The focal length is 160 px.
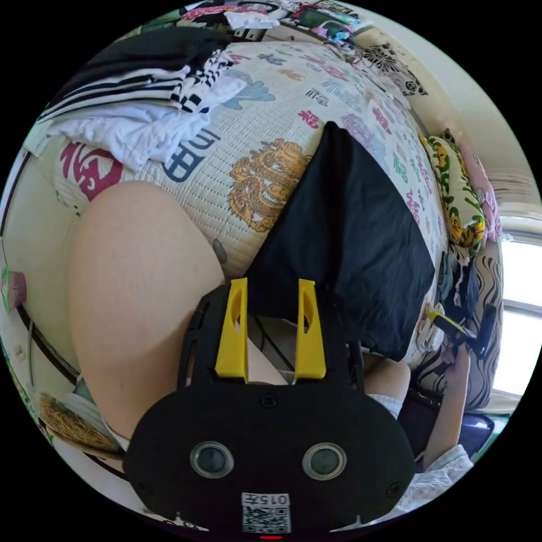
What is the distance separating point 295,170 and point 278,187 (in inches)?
1.98

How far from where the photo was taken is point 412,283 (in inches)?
15.08

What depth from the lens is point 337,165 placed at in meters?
0.224

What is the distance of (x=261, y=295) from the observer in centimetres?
23.4

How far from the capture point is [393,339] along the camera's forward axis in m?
0.379

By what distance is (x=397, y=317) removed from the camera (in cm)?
36.2

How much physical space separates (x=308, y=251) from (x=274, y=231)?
6.0 cm

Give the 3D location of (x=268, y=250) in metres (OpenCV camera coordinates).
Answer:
(-0.005, -0.035, 0.218)

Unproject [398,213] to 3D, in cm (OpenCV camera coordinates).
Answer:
(31.1, -15.6, 29.9)

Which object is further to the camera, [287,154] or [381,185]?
[381,185]

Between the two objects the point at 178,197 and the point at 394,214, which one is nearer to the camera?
the point at 178,197

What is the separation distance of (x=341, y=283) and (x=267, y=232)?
0.147 m

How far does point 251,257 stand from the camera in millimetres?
221

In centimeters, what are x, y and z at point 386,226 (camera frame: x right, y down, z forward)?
(25.7, -11.3, 29.2)

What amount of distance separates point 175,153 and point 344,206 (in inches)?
10.46

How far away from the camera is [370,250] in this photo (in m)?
0.279

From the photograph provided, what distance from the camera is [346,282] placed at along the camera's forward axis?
265mm

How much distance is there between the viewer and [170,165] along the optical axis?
0.501 ft

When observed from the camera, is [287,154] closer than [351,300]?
Yes

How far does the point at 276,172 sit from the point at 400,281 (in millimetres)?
401

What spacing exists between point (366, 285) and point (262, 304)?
0.212 metres

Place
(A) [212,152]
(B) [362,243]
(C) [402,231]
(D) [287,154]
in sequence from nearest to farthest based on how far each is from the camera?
(A) [212,152], (D) [287,154], (B) [362,243], (C) [402,231]

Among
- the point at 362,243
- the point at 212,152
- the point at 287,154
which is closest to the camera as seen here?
the point at 212,152
